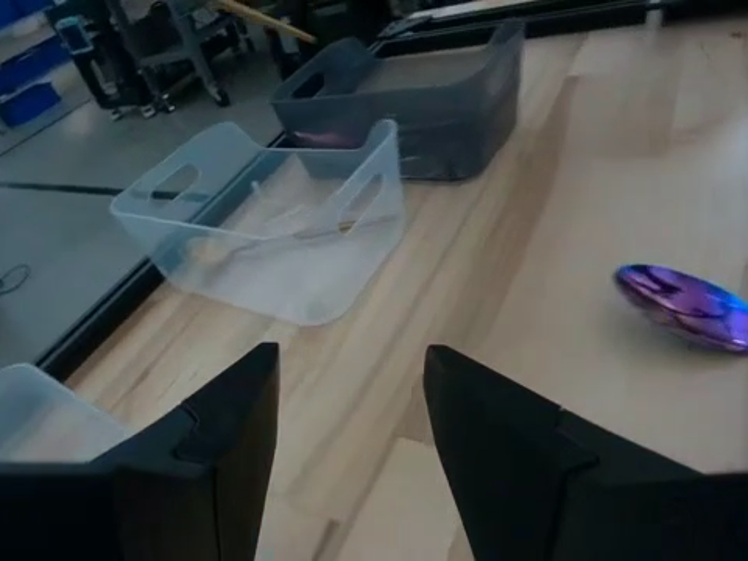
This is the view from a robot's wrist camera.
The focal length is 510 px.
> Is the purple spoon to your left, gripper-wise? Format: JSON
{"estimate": false}
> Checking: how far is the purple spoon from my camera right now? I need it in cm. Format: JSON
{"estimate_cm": 23.3}
